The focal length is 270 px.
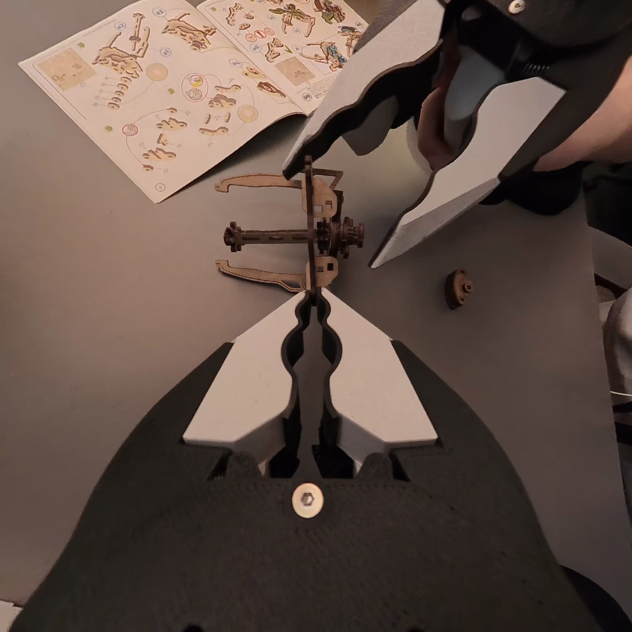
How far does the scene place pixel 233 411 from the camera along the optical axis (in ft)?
0.234

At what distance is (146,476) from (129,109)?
0.811 feet

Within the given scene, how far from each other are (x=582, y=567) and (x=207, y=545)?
0.268m

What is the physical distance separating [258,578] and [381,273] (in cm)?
18.9

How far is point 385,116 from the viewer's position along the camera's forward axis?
158 mm

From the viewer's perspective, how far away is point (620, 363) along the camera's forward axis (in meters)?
0.223

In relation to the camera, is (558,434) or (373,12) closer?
(558,434)

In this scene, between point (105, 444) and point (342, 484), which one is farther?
point (105, 444)

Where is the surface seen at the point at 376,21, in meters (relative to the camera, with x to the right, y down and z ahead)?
(0.029, -0.143, 0.128)

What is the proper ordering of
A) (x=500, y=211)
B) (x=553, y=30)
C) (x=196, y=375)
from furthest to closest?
(x=500, y=211) → (x=553, y=30) → (x=196, y=375)

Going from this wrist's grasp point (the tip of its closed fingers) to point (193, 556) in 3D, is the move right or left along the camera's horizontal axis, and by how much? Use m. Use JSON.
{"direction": "left", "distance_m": 0.019}

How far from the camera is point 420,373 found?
3.24 inches

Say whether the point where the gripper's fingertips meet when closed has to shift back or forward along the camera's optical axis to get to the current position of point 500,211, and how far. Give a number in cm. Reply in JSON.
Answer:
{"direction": "forward", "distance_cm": 10.1}

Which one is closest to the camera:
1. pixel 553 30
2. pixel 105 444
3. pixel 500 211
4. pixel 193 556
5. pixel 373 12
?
pixel 193 556

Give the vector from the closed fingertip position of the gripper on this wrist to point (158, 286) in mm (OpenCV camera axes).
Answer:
(-98, -4, 13)

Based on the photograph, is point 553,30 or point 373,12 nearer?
point 553,30

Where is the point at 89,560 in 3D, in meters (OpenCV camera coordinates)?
(-0.040, 0.043, 0.046)

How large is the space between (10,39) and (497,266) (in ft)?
1.345

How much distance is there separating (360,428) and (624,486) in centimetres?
30.2

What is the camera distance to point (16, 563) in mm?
119

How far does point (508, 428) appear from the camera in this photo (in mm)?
192

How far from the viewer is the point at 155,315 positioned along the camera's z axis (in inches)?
6.33

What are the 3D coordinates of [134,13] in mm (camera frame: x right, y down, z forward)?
(-140, -233, 204)

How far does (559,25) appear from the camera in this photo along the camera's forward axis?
4.22 inches

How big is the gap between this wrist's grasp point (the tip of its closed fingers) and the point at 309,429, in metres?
0.085

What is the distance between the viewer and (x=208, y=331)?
0.165 meters

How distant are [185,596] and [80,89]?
0.954 ft
